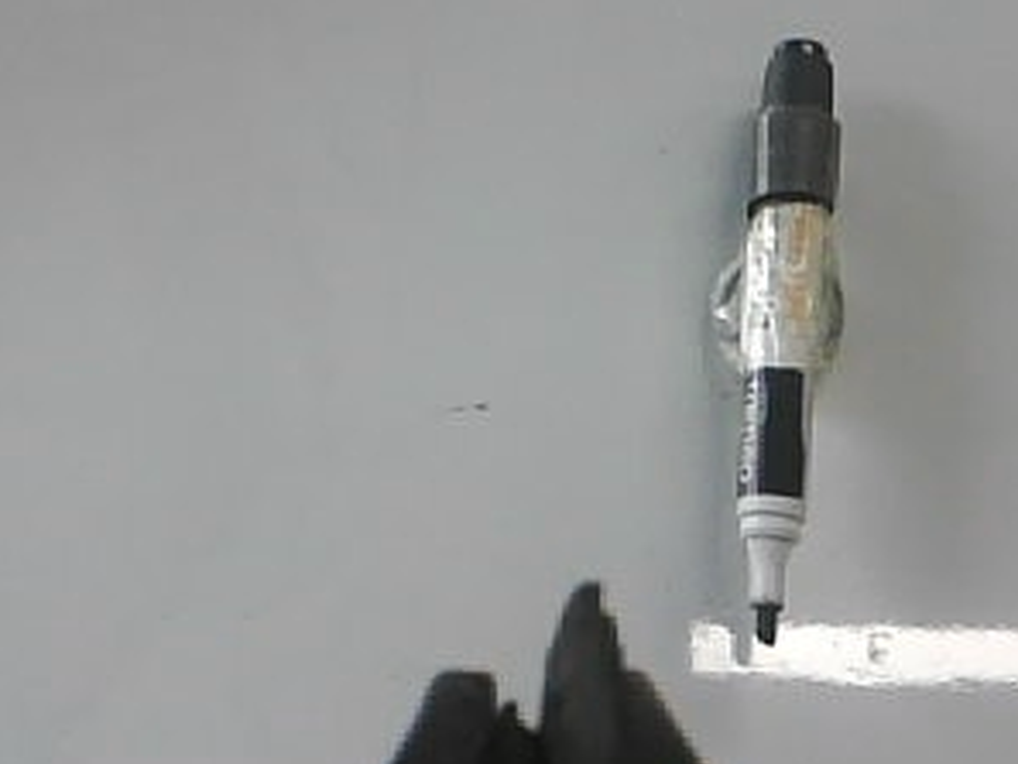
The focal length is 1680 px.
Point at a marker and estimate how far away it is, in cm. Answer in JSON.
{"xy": [793, 292], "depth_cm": 36.4}
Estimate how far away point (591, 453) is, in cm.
38.0
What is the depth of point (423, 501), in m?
0.378
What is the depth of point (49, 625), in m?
0.372
